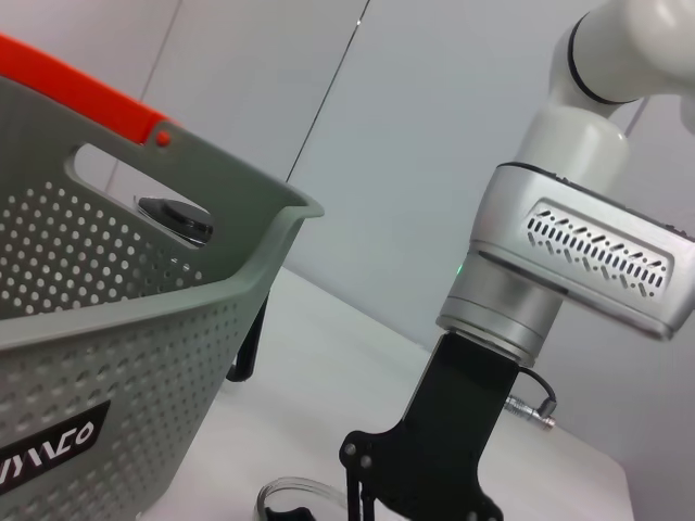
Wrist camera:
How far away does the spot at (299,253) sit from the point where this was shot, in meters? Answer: About 0.960 m.
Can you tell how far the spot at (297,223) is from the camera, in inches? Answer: I'd estimate 12.2 in.
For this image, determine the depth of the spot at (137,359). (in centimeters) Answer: Close to 24.8 cm.
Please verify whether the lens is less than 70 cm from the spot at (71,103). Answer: Yes.
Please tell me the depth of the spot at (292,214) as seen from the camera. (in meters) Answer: 0.306 m.
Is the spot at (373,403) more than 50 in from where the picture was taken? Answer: No.
